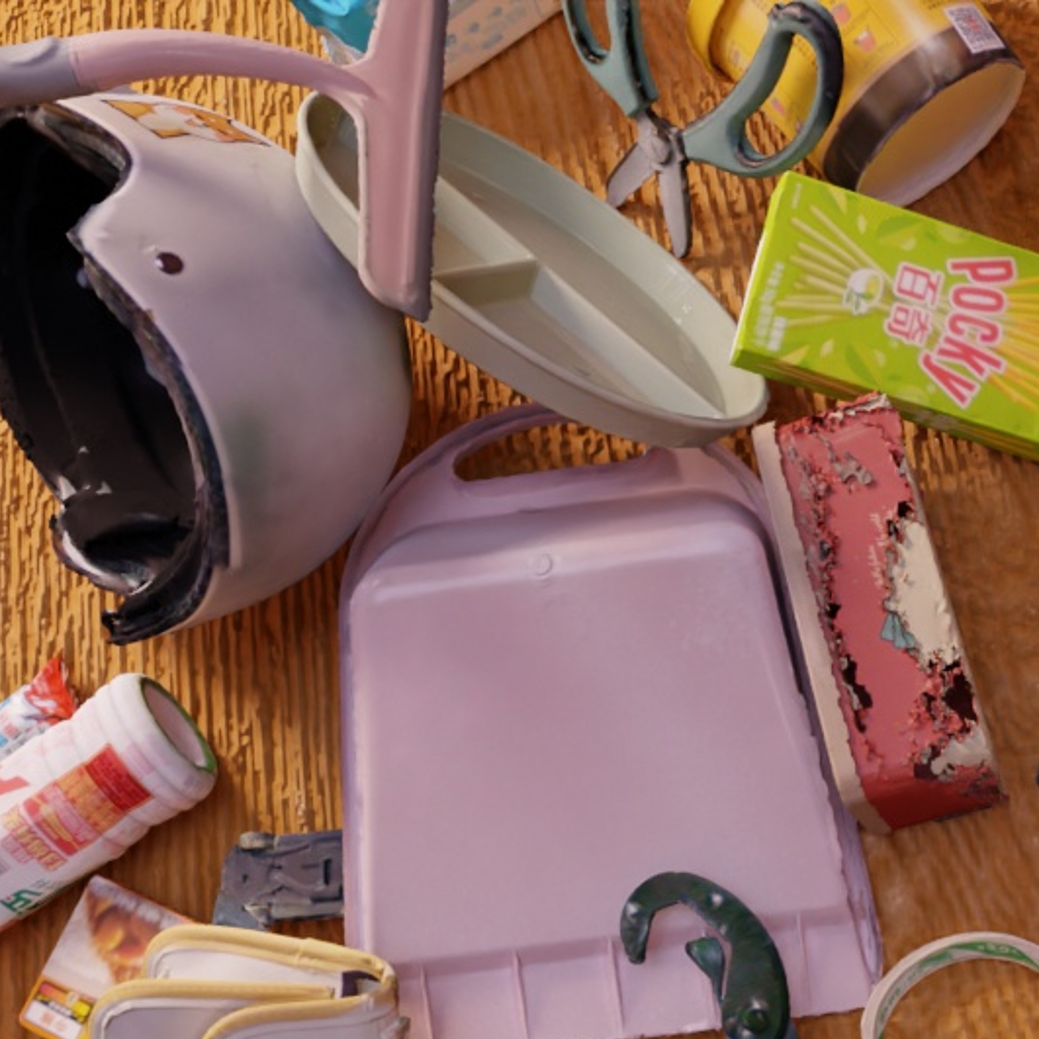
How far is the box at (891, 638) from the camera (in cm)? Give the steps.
Edge pixels: (818, 414), (930, 821)
Real size ≈ 17.3 cm
Size in the image = √((930 - 818)² + (821 - 414)²) = 422 px
Focal length ≈ 1800 px
Distance from the camera = focal length × real size / size in the image = 1800 × 17.3 / 422 = 73.8 cm
